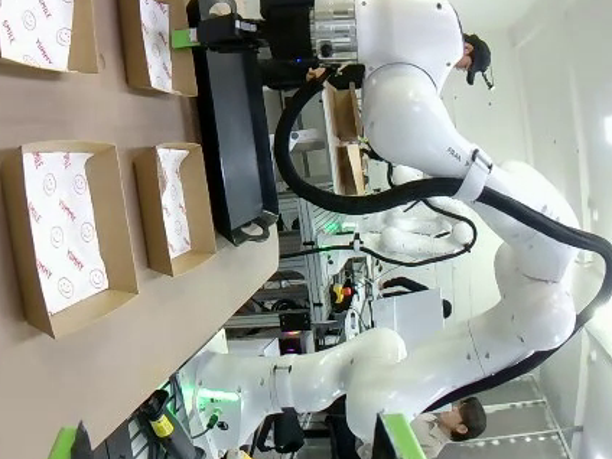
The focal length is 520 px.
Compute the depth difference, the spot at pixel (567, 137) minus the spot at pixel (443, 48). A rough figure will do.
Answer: My estimate is 3353 mm.
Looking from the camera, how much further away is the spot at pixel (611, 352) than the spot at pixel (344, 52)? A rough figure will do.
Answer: Roughly 2824 mm.
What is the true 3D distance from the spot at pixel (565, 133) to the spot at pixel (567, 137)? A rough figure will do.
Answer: Looks like 70 mm.
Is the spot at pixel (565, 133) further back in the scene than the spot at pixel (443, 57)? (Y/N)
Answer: Y
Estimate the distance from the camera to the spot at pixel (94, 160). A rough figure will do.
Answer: About 449 mm.
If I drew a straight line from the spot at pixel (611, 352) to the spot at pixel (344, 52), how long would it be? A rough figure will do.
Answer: They're about 3786 mm apart.
